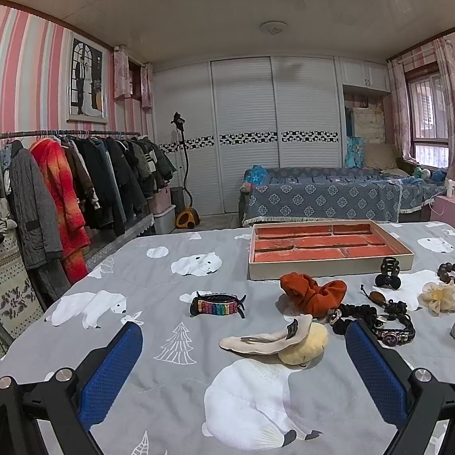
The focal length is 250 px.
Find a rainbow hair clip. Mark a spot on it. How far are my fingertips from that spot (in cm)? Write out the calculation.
Where the fingertips would meet: pixel (241, 319), depth ≈ 13.1 cm
Rainbow hair clip: pixel (217, 306), depth ≈ 35.2 cm
Forward = object depth - fingertip depth = 35.2 - 13.1 = 22.1 cm
Right of the fingertips ≈ -3.5 cm
Down from the fingertips ≈ 4.1 cm
Straight-line distance = √(forward² + right² + down²) = √(22.1² + (-3.5)² + 4.1²) = 22.7 cm
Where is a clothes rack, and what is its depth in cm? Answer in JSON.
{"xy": [83, 180], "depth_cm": 123.9}
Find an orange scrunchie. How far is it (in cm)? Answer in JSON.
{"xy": [312, 294], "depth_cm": 32.8}
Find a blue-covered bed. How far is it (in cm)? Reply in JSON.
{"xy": [322, 196], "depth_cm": 175.2}
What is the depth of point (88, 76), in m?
1.66
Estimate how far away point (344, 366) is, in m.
0.24
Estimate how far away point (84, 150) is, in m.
1.35
